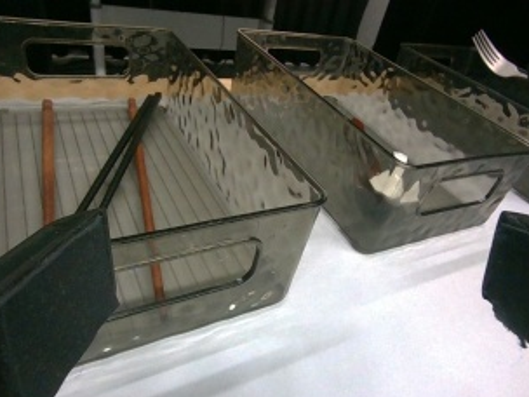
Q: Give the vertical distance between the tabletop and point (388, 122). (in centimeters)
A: 2.2cm
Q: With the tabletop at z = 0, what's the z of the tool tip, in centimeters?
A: 10.5cm
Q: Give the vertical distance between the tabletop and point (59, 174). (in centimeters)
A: 0.0cm
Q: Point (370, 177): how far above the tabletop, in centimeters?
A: 5.5cm
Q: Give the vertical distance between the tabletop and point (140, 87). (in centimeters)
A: 2.2cm
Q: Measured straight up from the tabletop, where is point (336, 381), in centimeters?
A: 0.0cm
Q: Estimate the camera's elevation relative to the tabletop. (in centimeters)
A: 17.6cm
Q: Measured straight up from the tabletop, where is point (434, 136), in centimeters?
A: 3.8cm
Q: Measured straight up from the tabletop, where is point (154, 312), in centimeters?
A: 2.7cm
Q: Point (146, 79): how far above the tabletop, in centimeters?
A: 3.1cm
